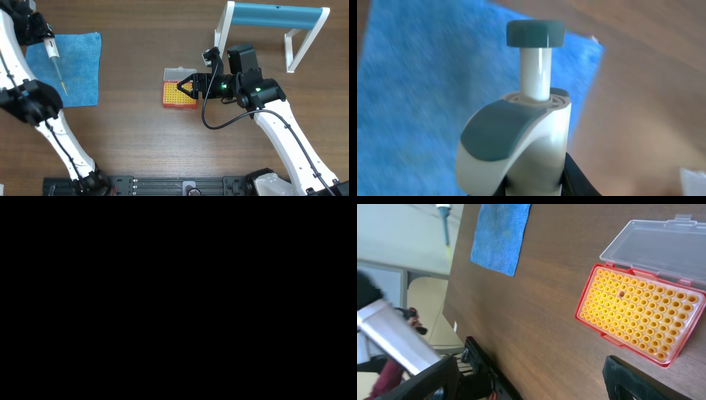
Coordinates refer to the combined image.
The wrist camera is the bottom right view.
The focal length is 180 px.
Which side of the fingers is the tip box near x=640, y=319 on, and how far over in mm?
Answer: right 123 mm
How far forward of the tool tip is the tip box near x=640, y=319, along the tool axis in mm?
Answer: 98 mm
